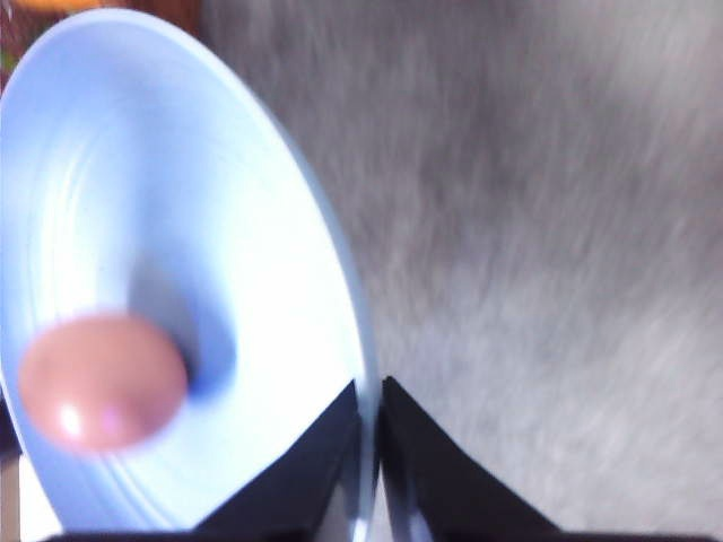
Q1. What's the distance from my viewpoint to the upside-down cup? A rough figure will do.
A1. Can't see any upside-down cup.

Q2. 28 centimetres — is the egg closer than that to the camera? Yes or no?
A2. Yes.

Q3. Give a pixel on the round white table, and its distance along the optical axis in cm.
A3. Not found.

